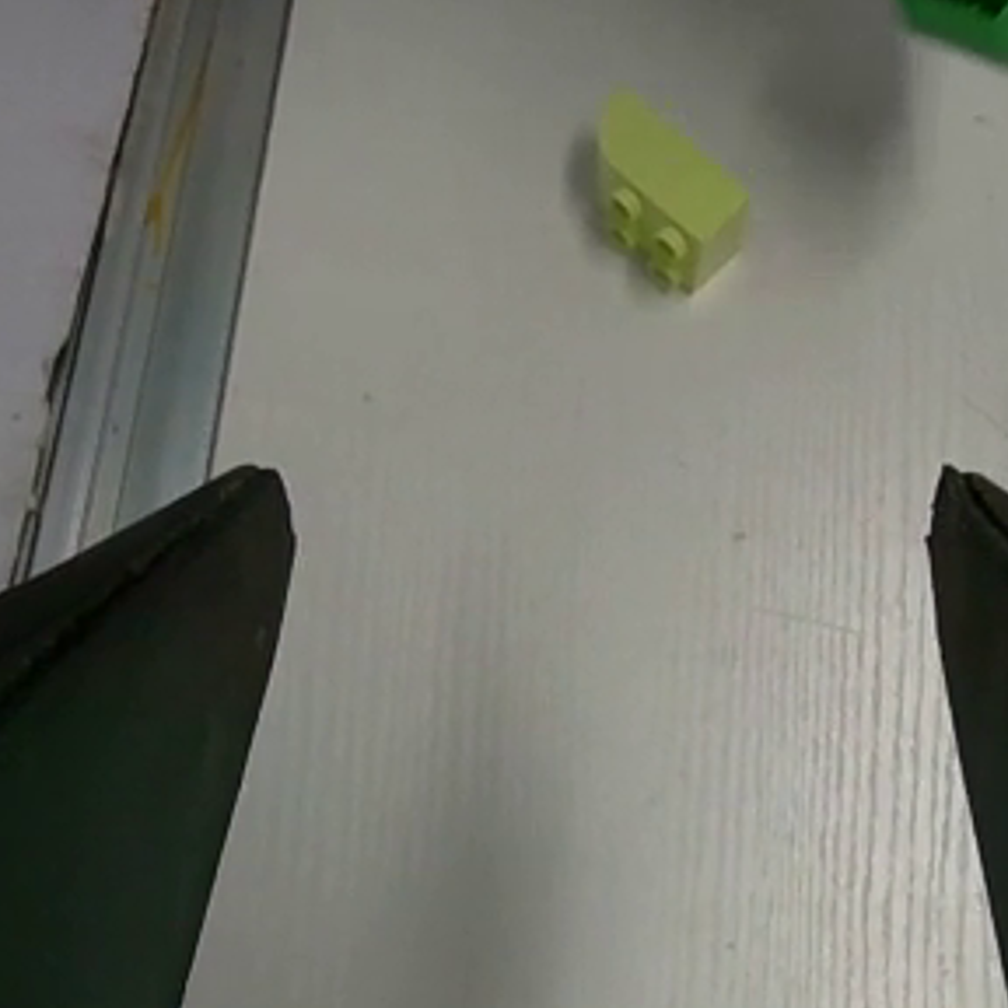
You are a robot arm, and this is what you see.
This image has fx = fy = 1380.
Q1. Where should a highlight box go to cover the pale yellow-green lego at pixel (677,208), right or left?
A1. right

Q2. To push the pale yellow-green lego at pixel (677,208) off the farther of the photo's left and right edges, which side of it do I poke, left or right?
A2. right

